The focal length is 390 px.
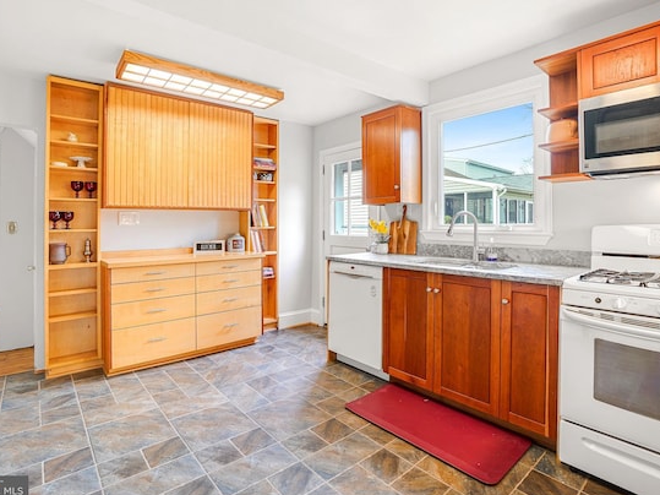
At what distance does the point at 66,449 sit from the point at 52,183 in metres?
2.28

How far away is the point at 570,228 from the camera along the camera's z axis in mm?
2579

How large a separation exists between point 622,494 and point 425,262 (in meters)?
1.64

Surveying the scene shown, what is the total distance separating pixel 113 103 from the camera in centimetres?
335

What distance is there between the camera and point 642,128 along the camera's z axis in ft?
6.64

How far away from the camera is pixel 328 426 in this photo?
2.46m

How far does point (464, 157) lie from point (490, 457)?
226 cm

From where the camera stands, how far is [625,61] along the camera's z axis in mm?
2110

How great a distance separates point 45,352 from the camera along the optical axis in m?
3.29

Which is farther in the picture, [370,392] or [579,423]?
[370,392]

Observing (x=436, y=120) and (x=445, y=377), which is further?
(x=436, y=120)

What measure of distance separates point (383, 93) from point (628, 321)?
232 centimetres

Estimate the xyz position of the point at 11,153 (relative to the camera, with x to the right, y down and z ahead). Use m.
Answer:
(-3.19, -0.94, 3.94)

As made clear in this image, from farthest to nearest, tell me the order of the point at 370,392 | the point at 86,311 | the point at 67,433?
the point at 86,311 > the point at 370,392 > the point at 67,433

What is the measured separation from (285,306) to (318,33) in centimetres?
310

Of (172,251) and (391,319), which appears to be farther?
(172,251)

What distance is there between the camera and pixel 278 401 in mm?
2823

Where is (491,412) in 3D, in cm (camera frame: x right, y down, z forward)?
(98, 100, 237)

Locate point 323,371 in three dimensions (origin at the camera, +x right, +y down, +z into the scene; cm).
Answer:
(-5, 106, 336)

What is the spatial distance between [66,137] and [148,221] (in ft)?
3.22

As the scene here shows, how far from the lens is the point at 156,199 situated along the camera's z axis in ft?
11.9

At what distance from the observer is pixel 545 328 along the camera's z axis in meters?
2.10

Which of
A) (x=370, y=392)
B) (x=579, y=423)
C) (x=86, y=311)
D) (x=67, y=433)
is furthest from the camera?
(x=86, y=311)
